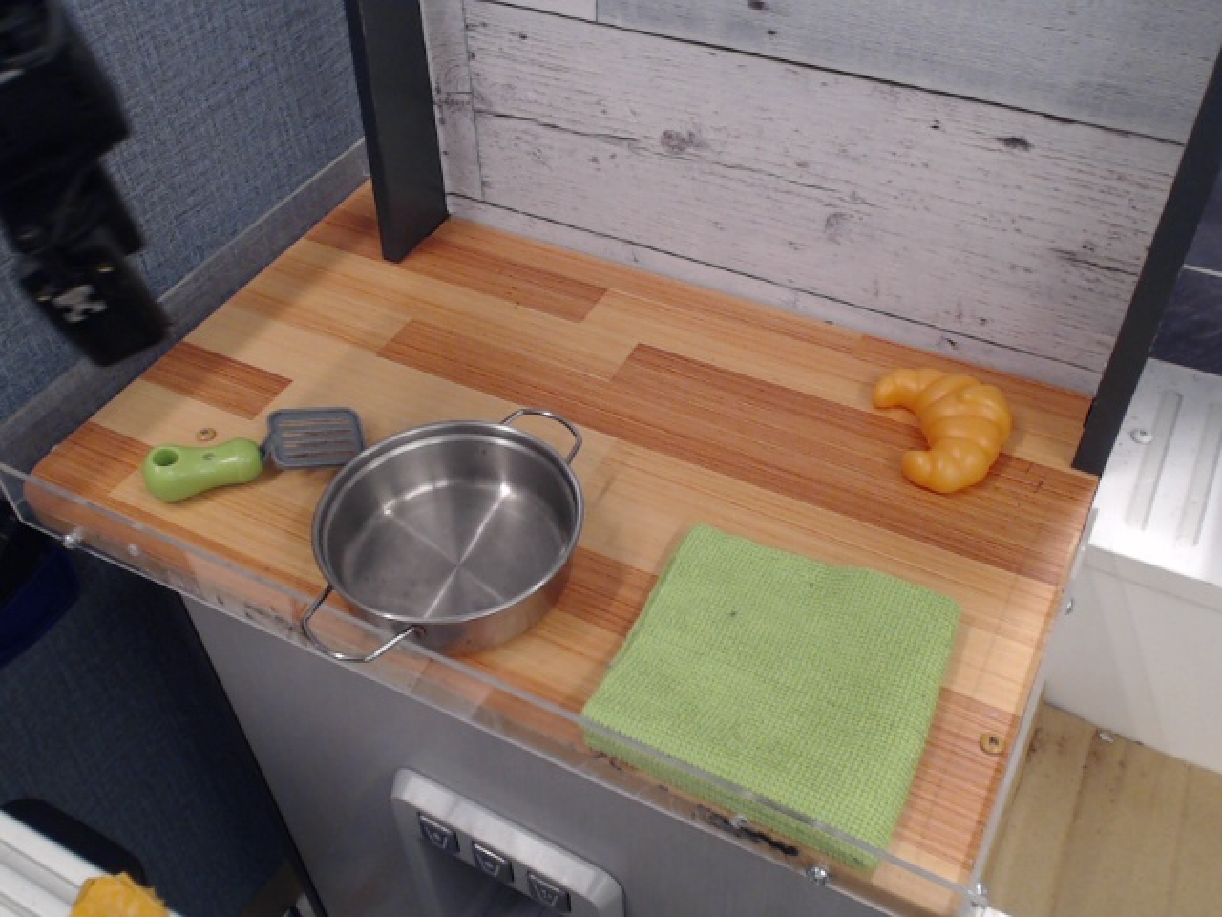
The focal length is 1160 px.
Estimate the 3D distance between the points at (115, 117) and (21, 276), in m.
0.055
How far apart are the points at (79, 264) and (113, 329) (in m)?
0.035
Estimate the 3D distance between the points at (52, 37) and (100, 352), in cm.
9.8
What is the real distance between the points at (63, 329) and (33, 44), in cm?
8.4
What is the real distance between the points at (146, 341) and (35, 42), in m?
0.099
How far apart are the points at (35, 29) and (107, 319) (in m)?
0.091
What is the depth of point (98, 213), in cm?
40.9
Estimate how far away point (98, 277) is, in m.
0.352
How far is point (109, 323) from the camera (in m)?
0.375
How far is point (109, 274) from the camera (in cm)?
35.3
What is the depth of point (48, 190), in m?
0.341
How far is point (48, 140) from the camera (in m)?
0.343
